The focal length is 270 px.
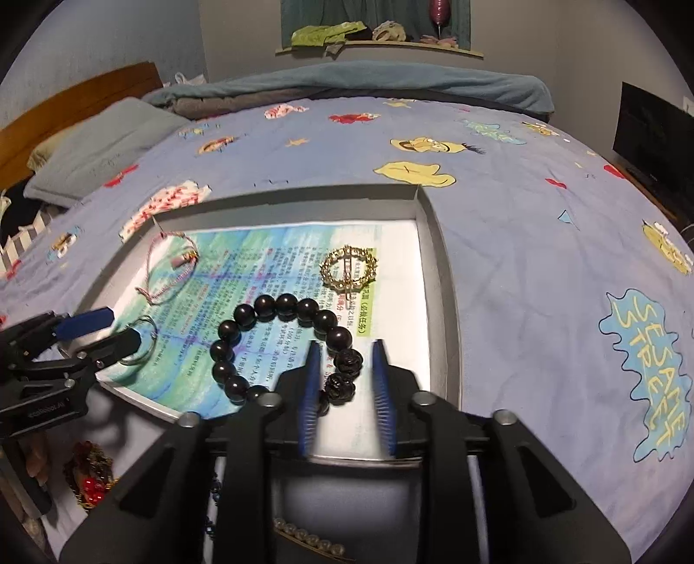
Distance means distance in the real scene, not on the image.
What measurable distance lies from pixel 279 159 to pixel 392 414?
415 millimetres

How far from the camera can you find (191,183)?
373mm

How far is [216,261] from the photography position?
0.705ft

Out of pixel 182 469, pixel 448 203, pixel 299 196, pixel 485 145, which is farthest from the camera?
pixel 485 145

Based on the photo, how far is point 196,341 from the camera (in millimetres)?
159

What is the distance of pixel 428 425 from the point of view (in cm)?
6.6

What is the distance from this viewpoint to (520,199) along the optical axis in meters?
0.248

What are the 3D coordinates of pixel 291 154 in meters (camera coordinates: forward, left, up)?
(0.397, 0.086, 0.214)

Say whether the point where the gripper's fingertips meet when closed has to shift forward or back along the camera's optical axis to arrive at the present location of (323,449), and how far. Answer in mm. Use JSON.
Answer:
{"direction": "back", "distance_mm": 23}

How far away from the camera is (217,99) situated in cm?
83.6

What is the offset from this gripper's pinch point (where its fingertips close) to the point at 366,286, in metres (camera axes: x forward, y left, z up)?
(0.044, -0.014, 0.035)

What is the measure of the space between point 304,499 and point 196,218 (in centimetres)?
26.3

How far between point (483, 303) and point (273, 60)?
2342 mm

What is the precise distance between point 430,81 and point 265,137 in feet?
2.266

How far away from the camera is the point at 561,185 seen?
0.277 meters

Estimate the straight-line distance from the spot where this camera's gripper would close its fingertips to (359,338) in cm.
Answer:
2.1

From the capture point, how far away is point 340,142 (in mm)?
416

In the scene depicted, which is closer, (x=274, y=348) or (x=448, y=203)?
(x=274, y=348)

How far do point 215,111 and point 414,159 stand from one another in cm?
98.6

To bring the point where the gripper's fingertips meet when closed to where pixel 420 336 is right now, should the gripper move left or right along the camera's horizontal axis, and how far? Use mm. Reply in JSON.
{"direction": "right", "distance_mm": 42}

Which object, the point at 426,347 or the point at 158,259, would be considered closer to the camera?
the point at 426,347

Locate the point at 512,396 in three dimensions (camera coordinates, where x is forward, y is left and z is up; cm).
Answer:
(11.0, -8.8, -5.8)

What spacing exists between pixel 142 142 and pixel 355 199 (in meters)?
0.953

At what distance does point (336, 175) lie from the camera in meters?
0.309

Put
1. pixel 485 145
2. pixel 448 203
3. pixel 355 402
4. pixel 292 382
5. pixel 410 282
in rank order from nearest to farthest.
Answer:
pixel 292 382
pixel 355 402
pixel 410 282
pixel 448 203
pixel 485 145

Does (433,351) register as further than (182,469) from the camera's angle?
Yes

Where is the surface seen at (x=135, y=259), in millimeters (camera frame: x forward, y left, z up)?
(225, 226, 28)
